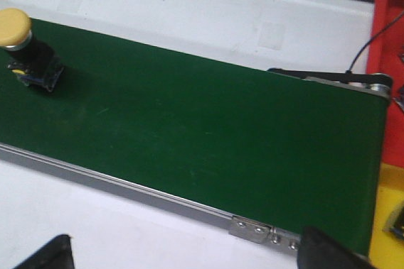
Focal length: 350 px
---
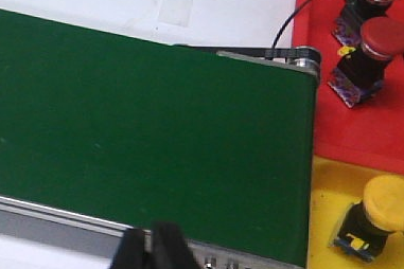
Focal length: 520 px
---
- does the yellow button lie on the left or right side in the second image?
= right
